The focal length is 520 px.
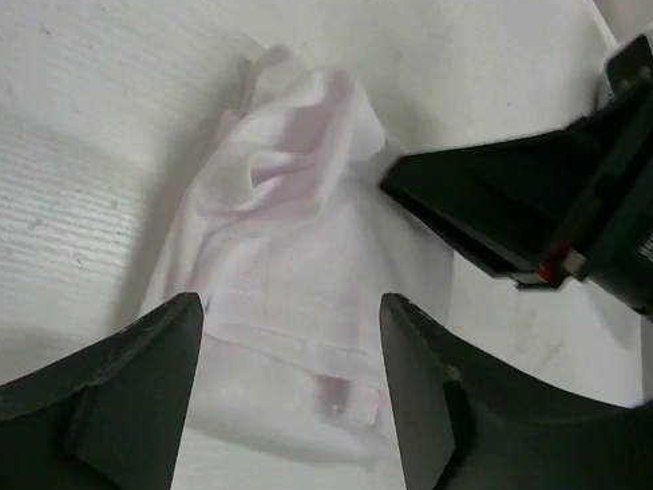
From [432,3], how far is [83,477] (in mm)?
381

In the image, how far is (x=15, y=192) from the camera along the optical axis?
0.164 meters

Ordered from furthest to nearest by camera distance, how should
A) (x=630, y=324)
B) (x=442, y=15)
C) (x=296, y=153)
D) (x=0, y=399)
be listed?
(x=630, y=324) > (x=442, y=15) > (x=296, y=153) > (x=0, y=399)

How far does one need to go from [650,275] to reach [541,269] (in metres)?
0.055

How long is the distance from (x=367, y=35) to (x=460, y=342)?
253 mm

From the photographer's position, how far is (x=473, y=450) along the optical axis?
0.068 metres

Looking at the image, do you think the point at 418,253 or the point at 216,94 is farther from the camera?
the point at 418,253

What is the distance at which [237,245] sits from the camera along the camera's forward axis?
0.677 feet

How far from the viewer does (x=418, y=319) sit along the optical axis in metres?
0.118

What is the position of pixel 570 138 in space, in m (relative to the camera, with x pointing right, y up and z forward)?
(0.108, 0.047, 0.235)

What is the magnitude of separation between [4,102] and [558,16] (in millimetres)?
578

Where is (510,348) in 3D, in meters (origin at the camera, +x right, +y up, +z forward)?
(0.143, -0.081, 0.410)

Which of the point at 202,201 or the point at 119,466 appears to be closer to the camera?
the point at 119,466

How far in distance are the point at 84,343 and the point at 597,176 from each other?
0.215 metres

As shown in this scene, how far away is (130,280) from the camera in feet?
0.623

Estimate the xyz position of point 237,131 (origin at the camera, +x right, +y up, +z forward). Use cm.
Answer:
(-3.6, 4.5, 20.8)

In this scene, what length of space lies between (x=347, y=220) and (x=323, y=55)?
0.302 feet

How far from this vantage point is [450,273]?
1.136 ft

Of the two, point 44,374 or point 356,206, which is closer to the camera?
point 44,374

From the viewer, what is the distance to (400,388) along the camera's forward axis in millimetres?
117

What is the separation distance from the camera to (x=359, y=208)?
270mm

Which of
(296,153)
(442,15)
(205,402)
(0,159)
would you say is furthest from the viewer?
(442,15)

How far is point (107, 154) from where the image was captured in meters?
0.188
